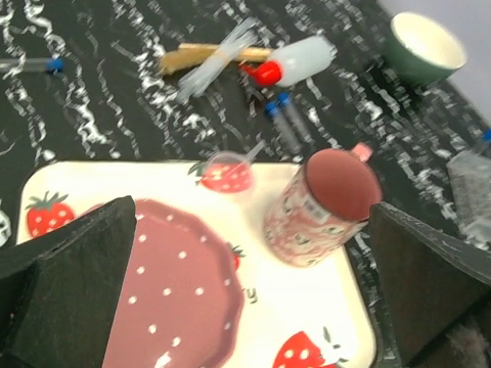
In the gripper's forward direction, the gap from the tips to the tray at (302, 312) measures 7 centimeters.
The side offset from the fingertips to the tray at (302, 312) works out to 5 centimeters to the right.
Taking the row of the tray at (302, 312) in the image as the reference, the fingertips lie above it.
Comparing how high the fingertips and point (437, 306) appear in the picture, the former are higher.
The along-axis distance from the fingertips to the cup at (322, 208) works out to 12 centimeters.
